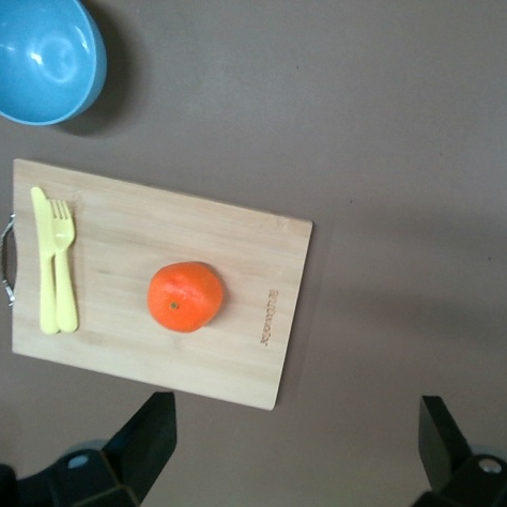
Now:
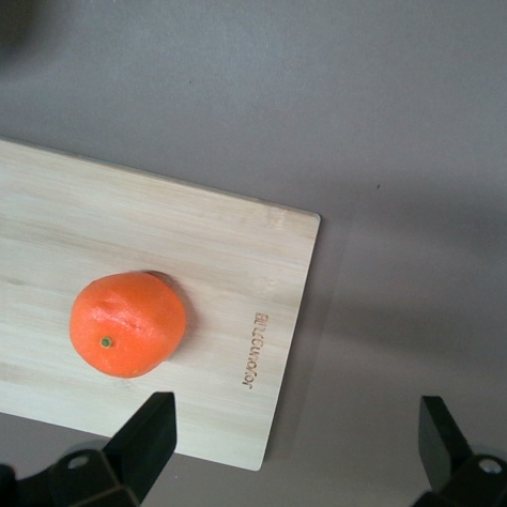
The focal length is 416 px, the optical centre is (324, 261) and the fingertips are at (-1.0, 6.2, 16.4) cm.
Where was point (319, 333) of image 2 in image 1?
[314, 305]
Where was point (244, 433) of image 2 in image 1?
[261, 380]
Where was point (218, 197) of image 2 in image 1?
[244, 210]
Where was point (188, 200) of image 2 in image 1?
[224, 213]
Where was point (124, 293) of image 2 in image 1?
[185, 274]
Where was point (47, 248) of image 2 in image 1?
[127, 248]
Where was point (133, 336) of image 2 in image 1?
[191, 302]
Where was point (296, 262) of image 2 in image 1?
[297, 253]
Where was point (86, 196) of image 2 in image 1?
[155, 212]
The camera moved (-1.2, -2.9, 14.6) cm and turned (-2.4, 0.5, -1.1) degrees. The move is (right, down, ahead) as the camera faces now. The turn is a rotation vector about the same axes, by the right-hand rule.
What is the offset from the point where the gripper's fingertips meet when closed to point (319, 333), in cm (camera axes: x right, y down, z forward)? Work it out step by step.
Match in image 1: (314, 305)
Lens distortion: small
Corrected for the turn = (314, 305) rotated by (2.4, -0.5, 1.1) degrees = (310, 287)
Shift in y = 287 - 333 = -46 px
Pixels from centre = 287 - 261 = 26 px
Depth = (focal length × move down - pixels from centre × move ahead) / shift = (416 × (-2.9) - 26 × 14.6) / (-46) = (-1206.4 - 379.6) / (-46) = -1586 / (-46) = 34.5 cm
Right of the camera = (x - centre x) × depth / focal length = (319 - 324) × 34.5 / 416 = -0.4 cm
Down from the camera = (y - centre y) × depth / focal length = (333 - 261) × 34.5 / 416 = 6.0 cm
Offset = (right, down, depth) - fingertips = (-0.4, 6.0, 34.5) - (-1.0, 6.2, 16.4) = (0.6, -0.2, 18.1) cm
Between the fingers? no
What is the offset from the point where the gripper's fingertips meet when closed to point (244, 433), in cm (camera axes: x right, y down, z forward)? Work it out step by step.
Match in image 1: (261, 380)
Lens distortion: small
Corrected for the turn = (261, 380) rotated by (2.4, -0.5, 1.1) degrees = (256, 360)
Shift in y = 360 - 433 = -73 px
Pixels from centre = 360 - 261 = 99 px
Depth = (focal length × move down - pixels from centre × move ahead) / shift = (416 × (-2.9) - 99 × 14.6) / (-73) = (-1206.4 - 1445.4) / (-73) = -2651.8 / (-73) = 36.3 cm
Right of the camera = (x - centre x) × depth / focal length = (244 - 324) × 36.3 / 416 = -7.0 cm
Down from the camera = (y - centre y) × depth / focal length = (433 - 261) × 36.3 / 416 = 15.0 cm
Offset = (right, down, depth) - fingertips = (-7.0, 15.0, 36.3) - (-1.0, 6.2, 16.4) = (-6.0, 8.8, 19.9) cm
Between the fingers? no
